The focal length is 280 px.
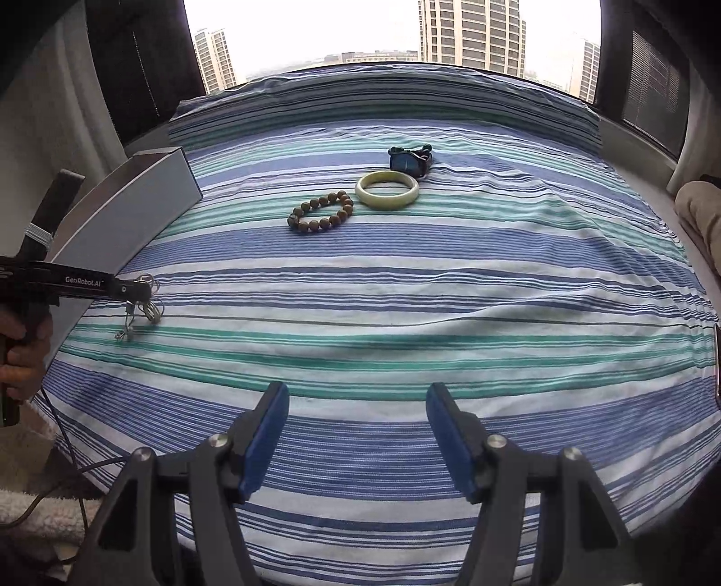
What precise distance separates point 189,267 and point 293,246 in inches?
5.06

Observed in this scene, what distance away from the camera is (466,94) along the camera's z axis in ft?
1.479

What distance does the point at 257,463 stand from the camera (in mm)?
75

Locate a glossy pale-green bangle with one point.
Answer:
(386, 189)

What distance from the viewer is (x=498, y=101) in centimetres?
44.3

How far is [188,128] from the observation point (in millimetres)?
537

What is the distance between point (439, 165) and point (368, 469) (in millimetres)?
387

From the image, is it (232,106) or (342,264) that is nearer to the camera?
(342,264)

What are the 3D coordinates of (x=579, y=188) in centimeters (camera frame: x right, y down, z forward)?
(37.9, -20.8, 32.2)

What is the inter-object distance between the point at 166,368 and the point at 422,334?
22.1 centimetres

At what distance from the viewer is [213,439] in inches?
2.89

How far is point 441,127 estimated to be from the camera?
0.463 metres

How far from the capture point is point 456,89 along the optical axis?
17.64 inches

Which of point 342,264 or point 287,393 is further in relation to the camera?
point 342,264

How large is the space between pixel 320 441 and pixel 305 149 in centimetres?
46.8

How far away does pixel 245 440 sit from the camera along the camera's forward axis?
0.250ft

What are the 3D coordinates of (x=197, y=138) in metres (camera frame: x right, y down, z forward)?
(-0.438, -0.473, 0.556)

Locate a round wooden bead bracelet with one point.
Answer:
[321,212]

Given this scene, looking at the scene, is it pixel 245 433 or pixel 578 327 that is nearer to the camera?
pixel 245 433
